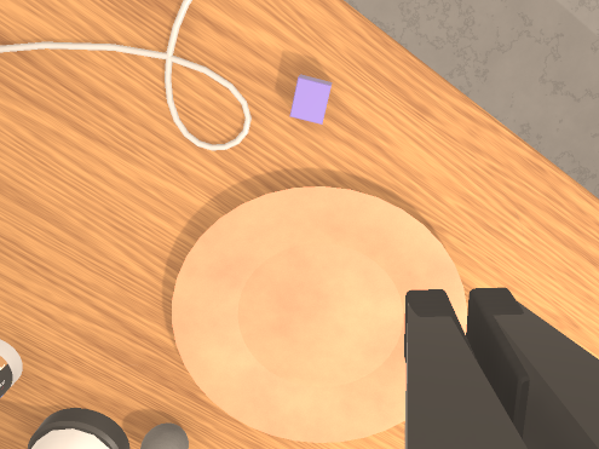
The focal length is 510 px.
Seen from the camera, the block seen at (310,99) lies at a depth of 36 centimetres.
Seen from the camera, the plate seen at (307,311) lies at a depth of 45 centimetres.
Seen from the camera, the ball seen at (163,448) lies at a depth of 48 centimetres.
